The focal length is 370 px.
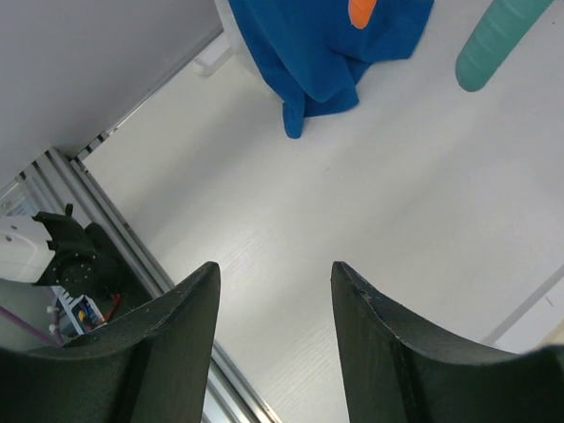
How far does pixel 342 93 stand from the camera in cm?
55.5

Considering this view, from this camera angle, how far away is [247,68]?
60.2cm

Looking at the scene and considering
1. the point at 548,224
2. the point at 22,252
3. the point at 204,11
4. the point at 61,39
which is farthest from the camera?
the point at 204,11

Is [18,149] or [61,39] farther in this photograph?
[18,149]

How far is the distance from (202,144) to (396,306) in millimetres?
559

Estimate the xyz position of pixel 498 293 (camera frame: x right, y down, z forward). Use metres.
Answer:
(0.255, 0.096, 0.431)

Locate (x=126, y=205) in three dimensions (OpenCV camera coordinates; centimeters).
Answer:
(-25.6, -0.9, 61.2)

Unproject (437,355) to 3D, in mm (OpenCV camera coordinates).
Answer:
(26, 24, 61)

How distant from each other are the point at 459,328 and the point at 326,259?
7.02 inches

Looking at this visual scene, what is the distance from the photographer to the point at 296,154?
56.5 centimetres

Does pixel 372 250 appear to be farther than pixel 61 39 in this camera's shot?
No

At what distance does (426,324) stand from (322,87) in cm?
49.8

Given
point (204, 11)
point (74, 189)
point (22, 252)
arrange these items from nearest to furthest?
point (22, 252)
point (74, 189)
point (204, 11)

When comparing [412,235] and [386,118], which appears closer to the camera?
[412,235]

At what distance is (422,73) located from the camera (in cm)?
56.0

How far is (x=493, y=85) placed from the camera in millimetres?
525

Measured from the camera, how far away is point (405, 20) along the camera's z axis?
589mm

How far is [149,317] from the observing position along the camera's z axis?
88 millimetres

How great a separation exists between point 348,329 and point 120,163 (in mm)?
625

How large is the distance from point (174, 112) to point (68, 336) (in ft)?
1.302

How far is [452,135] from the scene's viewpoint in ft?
1.686

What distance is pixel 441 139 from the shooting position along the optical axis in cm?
51.6

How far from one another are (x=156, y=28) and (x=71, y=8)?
0.473 feet
